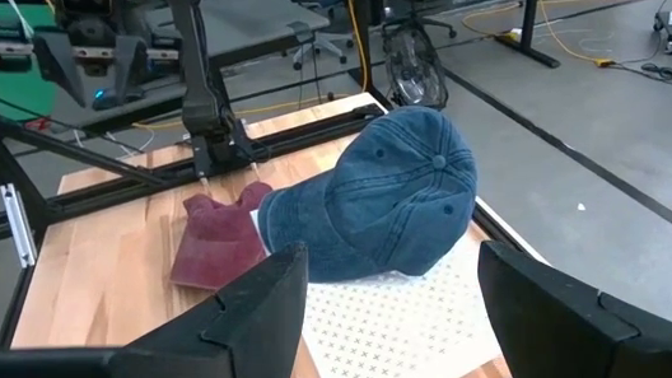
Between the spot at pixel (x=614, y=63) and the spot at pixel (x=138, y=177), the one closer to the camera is the spot at pixel (x=138, y=177).
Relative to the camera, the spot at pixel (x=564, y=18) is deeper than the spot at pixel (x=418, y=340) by 132.7 inches.
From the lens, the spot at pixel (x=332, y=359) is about 14.9 inches away.
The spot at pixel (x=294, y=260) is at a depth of 3.6 inches.
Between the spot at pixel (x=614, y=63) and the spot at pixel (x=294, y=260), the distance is 144.1 inches.
